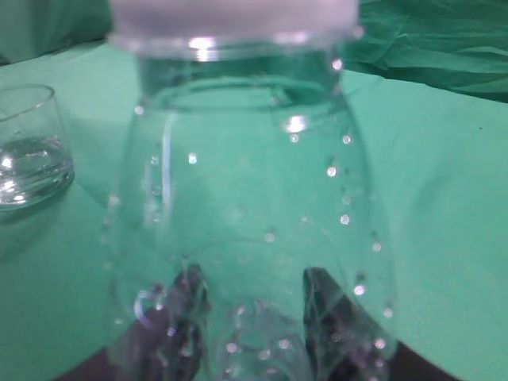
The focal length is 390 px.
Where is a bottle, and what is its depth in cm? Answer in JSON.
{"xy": [246, 209], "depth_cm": 28.5}
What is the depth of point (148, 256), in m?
0.26
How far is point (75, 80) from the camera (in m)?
0.59
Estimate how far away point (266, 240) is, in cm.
25.7
